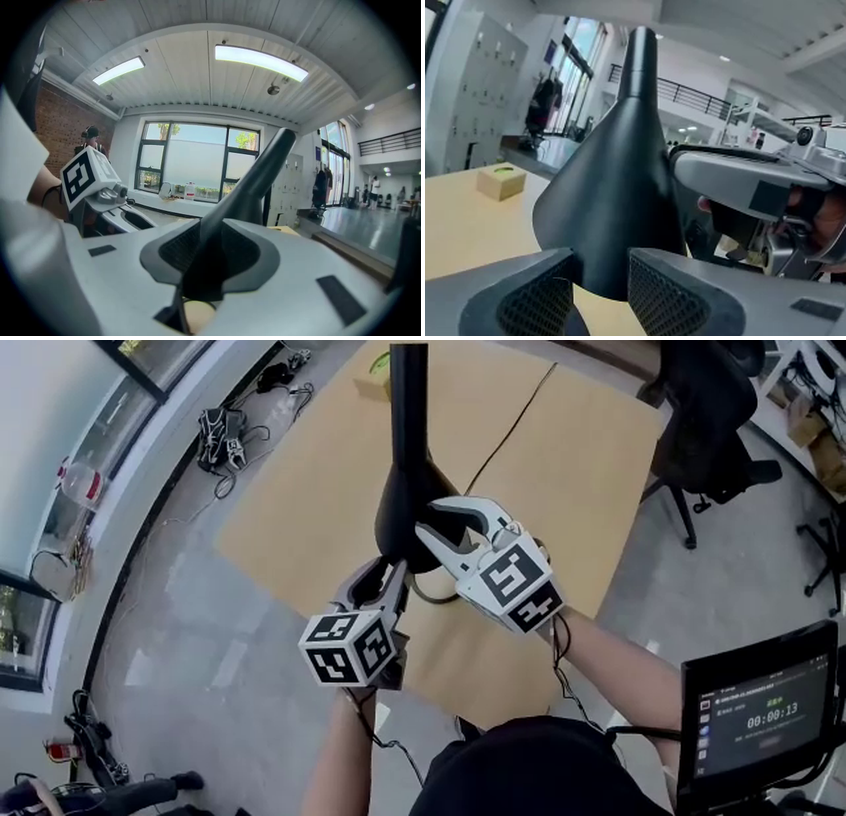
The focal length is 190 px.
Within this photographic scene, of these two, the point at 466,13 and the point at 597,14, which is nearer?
the point at 466,13

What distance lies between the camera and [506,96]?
6.401ft

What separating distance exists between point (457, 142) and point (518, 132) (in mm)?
1780

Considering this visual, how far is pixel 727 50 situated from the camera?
2302mm

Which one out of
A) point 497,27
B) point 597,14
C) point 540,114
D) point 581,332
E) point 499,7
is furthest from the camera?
point 540,114

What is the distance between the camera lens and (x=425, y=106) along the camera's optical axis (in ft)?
4.085

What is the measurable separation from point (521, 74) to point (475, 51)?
4.784 ft

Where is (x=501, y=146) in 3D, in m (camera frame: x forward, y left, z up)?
(2.522, 2.061, 0.323)

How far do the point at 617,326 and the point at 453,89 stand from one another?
2160 mm

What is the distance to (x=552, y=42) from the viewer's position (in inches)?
119.42

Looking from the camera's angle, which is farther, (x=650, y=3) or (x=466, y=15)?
(x=650, y=3)

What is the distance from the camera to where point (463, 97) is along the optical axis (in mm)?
1332

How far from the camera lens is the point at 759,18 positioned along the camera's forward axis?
169.4 centimetres

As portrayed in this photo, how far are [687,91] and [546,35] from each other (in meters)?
3.866

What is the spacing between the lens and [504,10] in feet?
5.510

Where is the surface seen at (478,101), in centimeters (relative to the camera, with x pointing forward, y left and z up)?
(154.7, 163.5, 70.0)

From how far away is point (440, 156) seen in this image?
4.389 feet

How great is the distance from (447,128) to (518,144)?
1.639 m

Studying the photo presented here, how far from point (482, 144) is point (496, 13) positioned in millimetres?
1706

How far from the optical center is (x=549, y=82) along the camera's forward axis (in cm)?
261.2

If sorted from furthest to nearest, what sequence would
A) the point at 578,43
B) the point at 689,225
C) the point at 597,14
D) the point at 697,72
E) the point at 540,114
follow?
the point at 697,72 → the point at 578,43 → the point at 540,114 → the point at 597,14 → the point at 689,225

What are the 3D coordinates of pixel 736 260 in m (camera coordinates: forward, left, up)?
(1.065, -0.610, -0.544)

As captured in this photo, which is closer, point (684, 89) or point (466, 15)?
point (466, 15)
